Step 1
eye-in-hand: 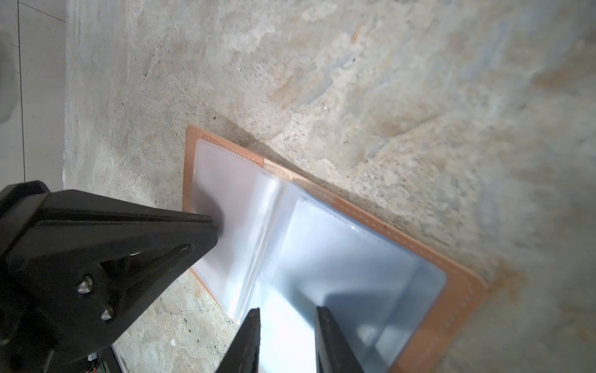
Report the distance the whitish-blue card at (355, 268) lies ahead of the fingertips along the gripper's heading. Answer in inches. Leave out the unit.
0.3
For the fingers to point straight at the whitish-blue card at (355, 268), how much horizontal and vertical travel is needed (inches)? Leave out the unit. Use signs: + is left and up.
(-1.2, 0.9)
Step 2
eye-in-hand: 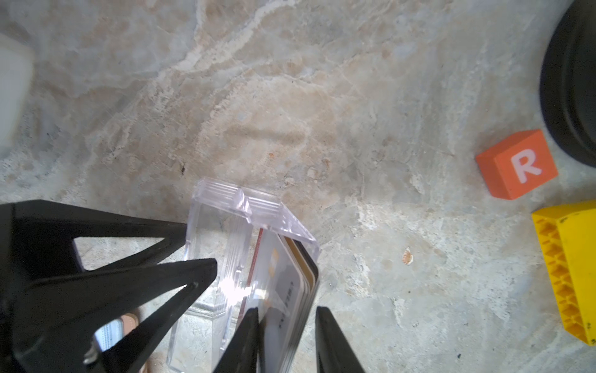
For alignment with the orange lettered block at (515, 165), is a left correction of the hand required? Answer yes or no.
No
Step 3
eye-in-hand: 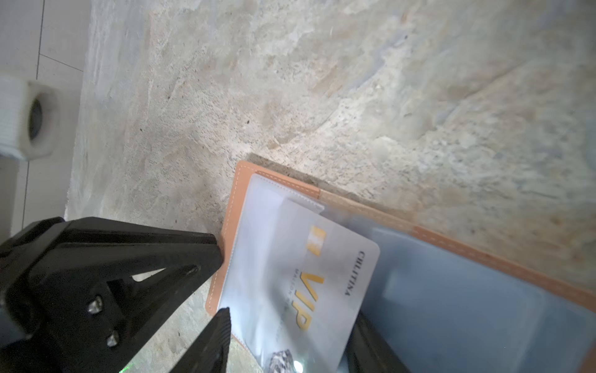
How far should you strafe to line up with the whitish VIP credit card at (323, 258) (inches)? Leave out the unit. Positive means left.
-0.6
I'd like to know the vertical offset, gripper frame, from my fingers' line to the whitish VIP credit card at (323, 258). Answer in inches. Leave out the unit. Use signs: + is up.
1.0
